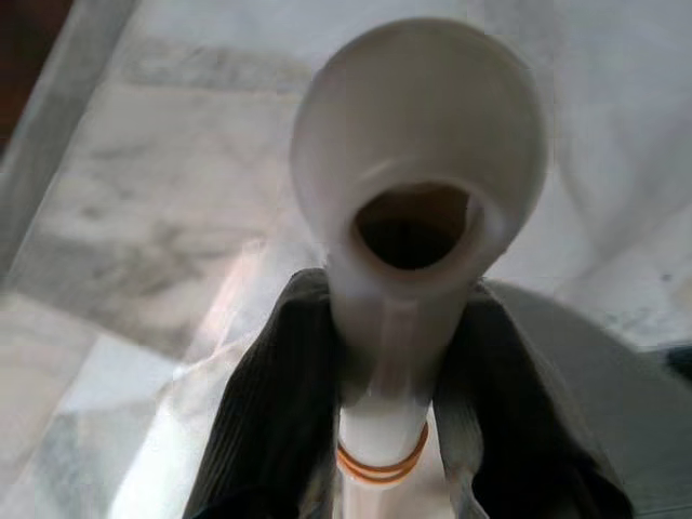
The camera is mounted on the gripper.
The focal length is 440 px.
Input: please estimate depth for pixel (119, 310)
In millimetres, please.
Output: Roughly 629 millimetres.
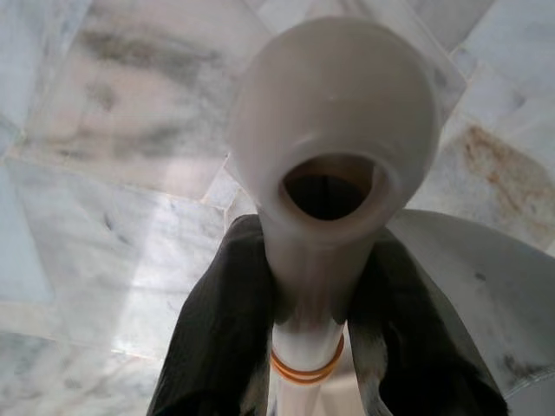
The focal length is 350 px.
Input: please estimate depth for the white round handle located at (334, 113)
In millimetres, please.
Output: Roughly 60 millimetres.
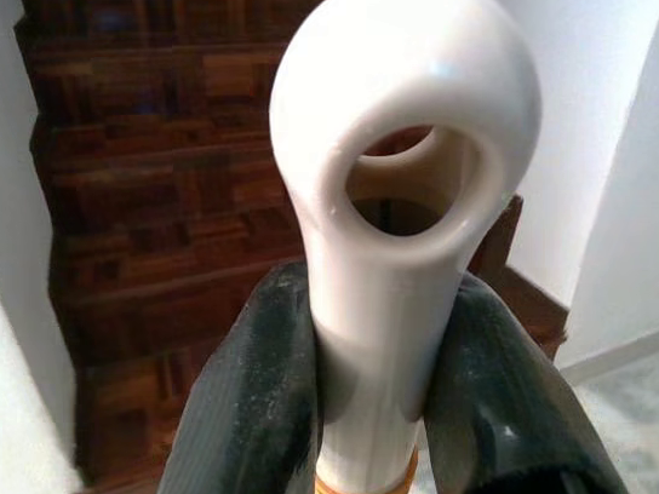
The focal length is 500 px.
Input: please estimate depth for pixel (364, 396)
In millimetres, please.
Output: Roughly 76 millimetres.
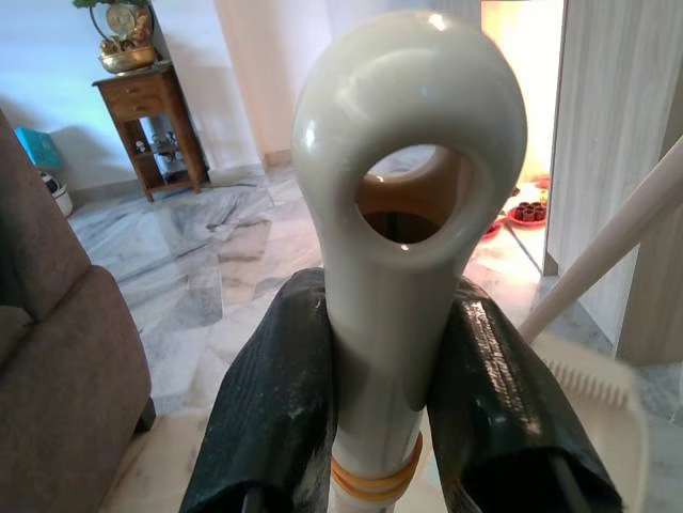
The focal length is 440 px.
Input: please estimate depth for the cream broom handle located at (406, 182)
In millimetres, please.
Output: Roughly 67 millimetres.
